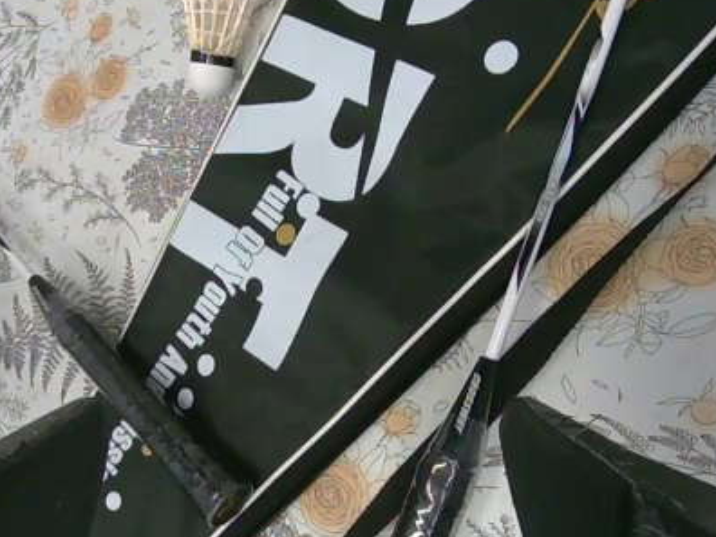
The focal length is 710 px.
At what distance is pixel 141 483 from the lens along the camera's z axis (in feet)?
1.290

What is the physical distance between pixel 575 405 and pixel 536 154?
116mm

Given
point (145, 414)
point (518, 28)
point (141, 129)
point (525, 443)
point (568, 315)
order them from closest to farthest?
point (525, 443) < point (568, 315) < point (518, 28) < point (145, 414) < point (141, 129)

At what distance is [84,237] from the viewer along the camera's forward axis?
18.10 inches

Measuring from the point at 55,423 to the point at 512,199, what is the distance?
25.7 cm

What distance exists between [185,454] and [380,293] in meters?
0.131

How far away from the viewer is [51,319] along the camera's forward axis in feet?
1.371

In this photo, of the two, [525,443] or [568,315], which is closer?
[525,443]

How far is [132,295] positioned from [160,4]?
0.191m

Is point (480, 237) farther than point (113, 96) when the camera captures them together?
No

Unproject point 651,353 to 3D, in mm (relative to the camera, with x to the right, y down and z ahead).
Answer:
(127, 37, 314)

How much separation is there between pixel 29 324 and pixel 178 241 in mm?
144

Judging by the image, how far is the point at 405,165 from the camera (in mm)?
361

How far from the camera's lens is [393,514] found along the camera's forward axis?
34.6 cm

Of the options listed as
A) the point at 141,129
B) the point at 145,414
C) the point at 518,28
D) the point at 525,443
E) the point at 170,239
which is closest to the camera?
the point at 525,443

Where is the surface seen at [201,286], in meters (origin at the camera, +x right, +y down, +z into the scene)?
(-0.089, 0.010, 0.398)

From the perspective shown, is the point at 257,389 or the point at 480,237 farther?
the point at 257,389

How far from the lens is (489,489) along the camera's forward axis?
1.086 ft

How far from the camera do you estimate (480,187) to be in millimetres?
344

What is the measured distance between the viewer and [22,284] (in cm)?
47.8

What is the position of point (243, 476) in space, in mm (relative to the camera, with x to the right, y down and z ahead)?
(-60, 109, 362)

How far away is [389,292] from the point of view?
1.159 feet

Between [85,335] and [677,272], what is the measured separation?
1.023ft
